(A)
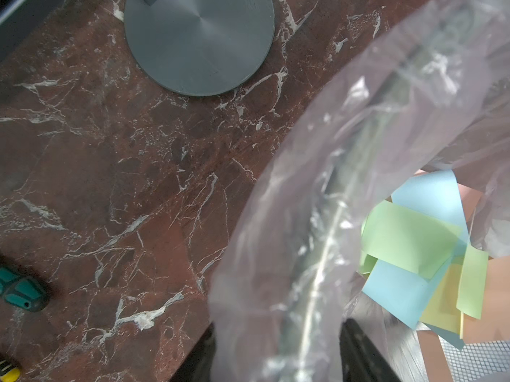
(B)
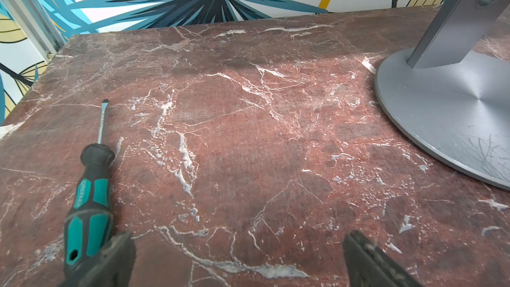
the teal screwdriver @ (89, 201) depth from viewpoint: 16.2 cm
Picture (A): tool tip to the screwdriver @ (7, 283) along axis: 14.2 cm
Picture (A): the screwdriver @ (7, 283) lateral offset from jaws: 31.7 cm left
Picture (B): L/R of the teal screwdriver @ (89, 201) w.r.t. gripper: left
